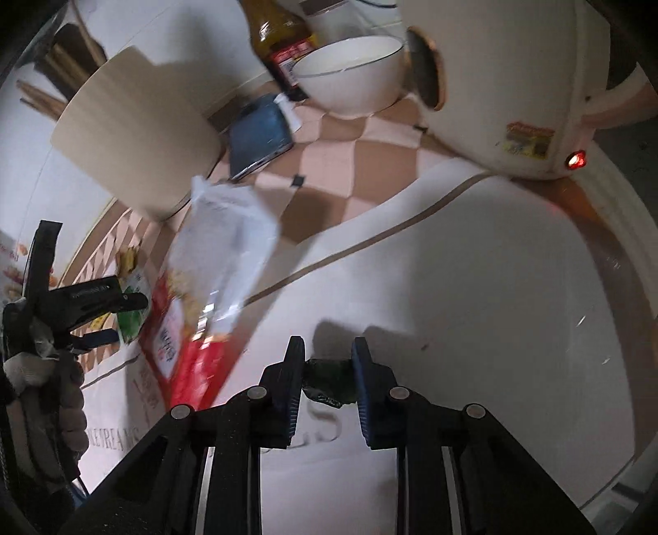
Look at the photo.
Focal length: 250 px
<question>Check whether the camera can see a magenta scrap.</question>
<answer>No</answer>
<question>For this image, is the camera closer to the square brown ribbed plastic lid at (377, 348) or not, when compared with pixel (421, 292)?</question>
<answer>Square brown ribbed plastic lid not found</answer>
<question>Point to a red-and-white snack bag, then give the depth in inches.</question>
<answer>(205, 288), 6.4in</answer>
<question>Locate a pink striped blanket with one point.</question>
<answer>Not in this picture</answer>
